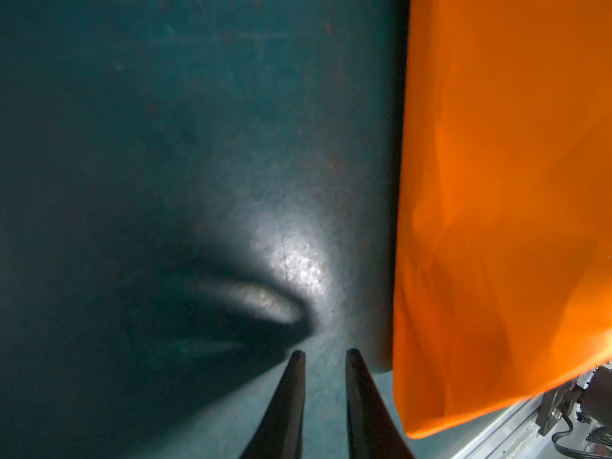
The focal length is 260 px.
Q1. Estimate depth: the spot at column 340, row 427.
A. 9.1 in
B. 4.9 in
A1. B

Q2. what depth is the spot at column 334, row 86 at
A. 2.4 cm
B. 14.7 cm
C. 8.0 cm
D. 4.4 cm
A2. C

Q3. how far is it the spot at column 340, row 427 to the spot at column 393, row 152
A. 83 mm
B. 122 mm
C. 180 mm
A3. B

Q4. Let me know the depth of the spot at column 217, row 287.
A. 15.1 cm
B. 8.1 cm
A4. B

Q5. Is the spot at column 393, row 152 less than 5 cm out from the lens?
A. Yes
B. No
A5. B

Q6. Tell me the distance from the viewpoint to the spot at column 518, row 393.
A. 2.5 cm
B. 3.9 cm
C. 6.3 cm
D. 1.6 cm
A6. C

